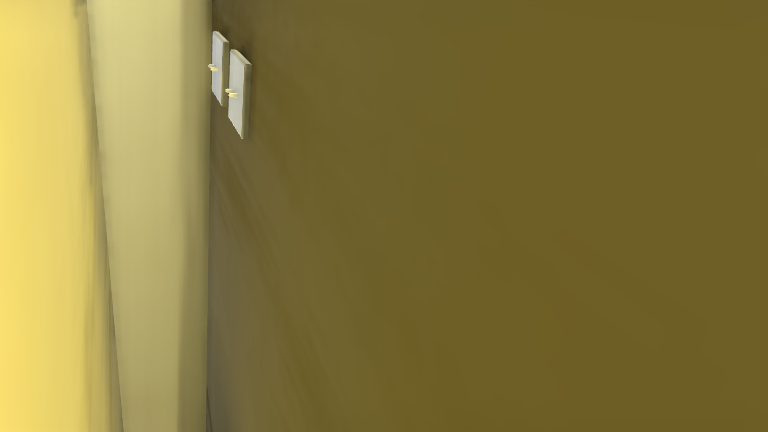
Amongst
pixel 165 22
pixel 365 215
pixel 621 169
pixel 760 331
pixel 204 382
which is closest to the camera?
pixel 760 331

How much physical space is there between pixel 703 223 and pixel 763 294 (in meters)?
0.02

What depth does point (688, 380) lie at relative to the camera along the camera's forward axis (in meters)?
0.13

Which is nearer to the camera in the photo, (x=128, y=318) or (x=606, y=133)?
(x=606, y=133)

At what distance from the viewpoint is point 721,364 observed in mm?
122

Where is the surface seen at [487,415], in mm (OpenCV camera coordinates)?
(42, 82, 205)

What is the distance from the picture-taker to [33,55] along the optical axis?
0.726 feet

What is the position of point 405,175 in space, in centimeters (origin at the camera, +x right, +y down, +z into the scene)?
(1.1, -2.1, 25.4)

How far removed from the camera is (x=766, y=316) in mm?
112

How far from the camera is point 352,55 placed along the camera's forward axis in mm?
303

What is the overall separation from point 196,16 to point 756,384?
0.79 metres

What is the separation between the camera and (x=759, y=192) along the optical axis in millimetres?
112

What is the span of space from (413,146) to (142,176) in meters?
0.69

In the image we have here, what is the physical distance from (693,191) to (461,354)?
12.3cm

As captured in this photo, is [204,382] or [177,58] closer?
[177,58]

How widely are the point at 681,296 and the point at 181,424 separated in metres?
1.16

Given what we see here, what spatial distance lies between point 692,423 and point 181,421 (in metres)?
1.14

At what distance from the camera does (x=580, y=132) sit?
155 mm

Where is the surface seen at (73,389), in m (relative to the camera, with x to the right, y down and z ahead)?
(-0.177, 0.099, 0.284)

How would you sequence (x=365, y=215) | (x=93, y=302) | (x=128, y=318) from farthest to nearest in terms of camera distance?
(x=128, y=318) → (x=93, y=302) → (x=365, y=215)

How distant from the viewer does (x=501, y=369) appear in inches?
7.68

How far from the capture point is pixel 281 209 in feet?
1.52

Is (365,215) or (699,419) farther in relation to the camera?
(365,215)
